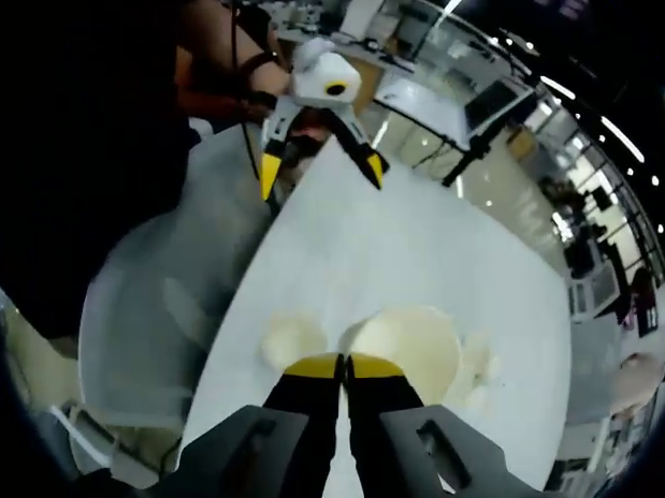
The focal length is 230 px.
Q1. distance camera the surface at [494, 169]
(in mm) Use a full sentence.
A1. The camera is separated from the surface at [494, 169] by 2897 mm.

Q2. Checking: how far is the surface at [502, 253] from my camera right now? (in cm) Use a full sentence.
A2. The camera is separated from the surface at [502, 253] by 54.9 cm.

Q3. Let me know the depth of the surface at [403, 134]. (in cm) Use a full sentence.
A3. The distance from the camera to the surface at [403, 134] is 200.7 cm.

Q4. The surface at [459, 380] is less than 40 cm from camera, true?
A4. Yep.

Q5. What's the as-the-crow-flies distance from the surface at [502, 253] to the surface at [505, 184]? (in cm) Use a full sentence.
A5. The real-world distance between the surface at [502, 253] and the surface at [505, 184] is approximately 336.1 cm.

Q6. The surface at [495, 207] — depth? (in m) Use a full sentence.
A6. From the viewpoint of this photo, the surface at [495, 207] is 2.329 m away.

